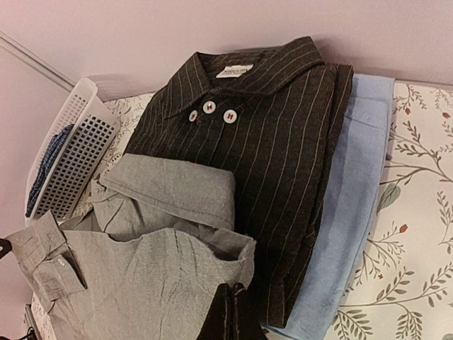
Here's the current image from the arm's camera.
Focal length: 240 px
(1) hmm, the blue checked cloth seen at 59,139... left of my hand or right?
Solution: left
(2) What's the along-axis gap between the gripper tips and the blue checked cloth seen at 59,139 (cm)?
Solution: 29.4 cm
